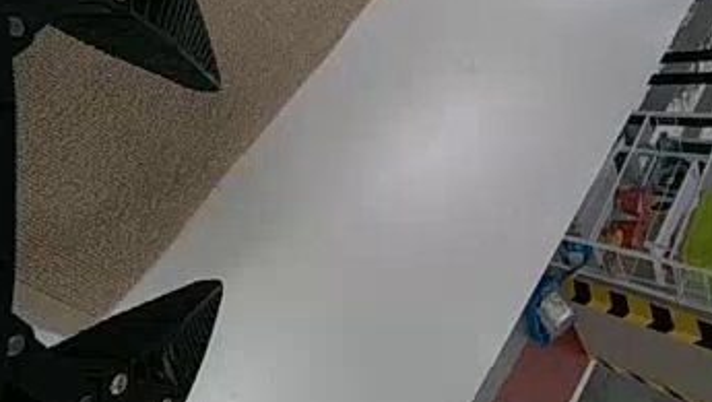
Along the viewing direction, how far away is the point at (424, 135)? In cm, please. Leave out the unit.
38.5
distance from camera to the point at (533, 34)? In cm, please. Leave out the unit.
45.9
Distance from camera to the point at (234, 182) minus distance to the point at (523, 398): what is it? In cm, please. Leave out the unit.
-200.3
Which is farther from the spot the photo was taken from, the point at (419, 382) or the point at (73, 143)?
point at (419, 382)
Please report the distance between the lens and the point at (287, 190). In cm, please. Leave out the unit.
31.5
